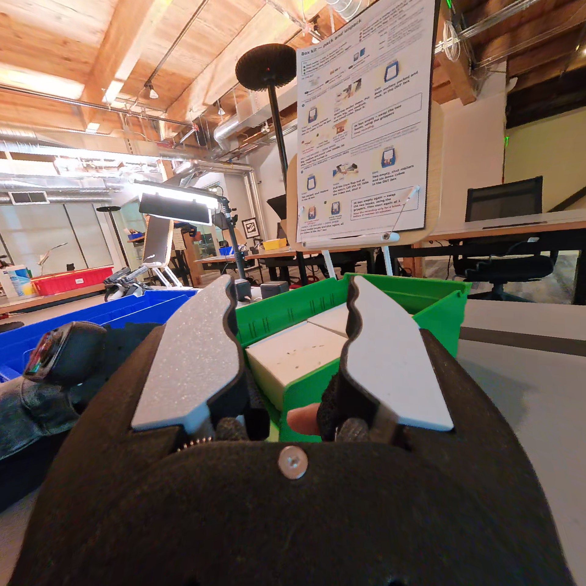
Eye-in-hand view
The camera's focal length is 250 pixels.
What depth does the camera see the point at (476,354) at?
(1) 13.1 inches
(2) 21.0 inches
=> 1
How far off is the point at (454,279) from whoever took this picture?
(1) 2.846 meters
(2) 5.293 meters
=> 1
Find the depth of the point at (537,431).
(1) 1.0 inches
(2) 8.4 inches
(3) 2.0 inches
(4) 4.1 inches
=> 2
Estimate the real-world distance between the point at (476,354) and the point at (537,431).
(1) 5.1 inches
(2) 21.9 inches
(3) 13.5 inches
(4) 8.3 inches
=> 1
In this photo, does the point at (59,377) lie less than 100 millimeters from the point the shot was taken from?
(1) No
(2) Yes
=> 1
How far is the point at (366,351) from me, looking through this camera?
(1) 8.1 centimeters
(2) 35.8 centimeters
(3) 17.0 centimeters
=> 1
